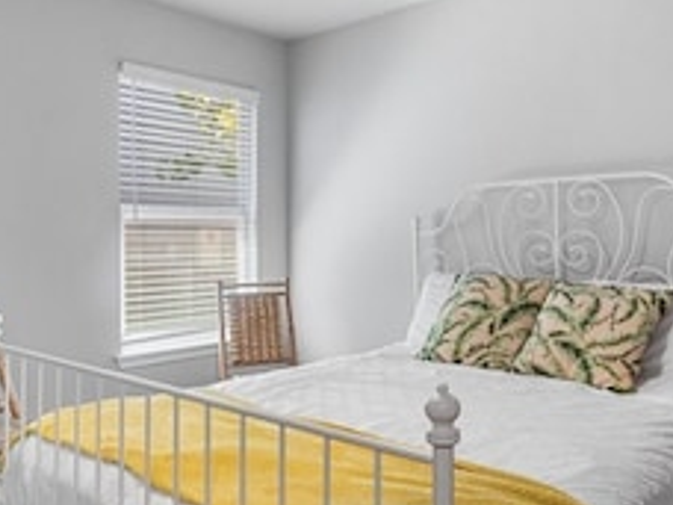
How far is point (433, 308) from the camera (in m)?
3.404
